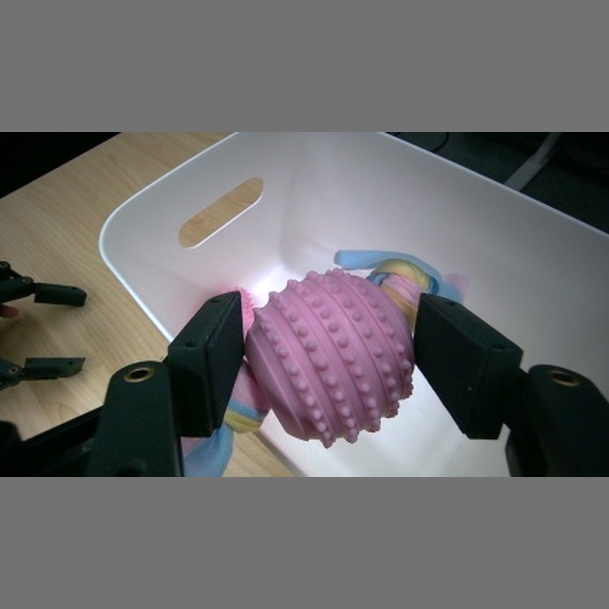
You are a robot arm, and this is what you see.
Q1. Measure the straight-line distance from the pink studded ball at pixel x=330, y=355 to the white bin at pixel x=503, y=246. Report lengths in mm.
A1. 168mm

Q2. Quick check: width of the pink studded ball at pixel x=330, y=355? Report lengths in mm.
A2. 48mm

